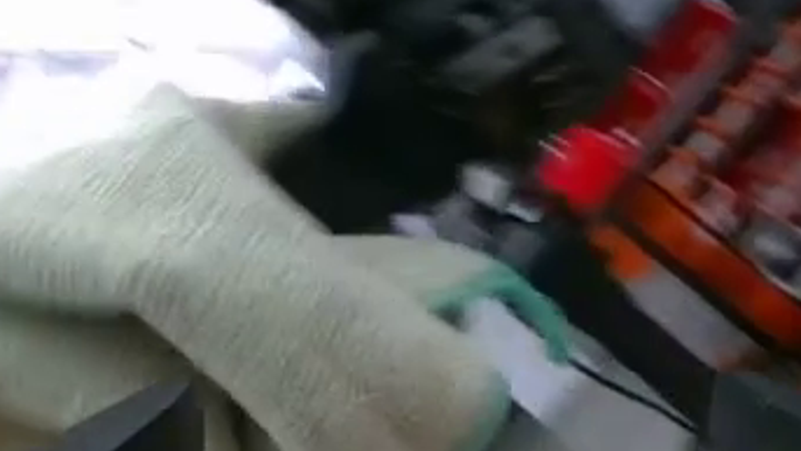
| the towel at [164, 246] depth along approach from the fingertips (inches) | 2.8 |
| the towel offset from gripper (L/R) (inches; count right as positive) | -2.4 |
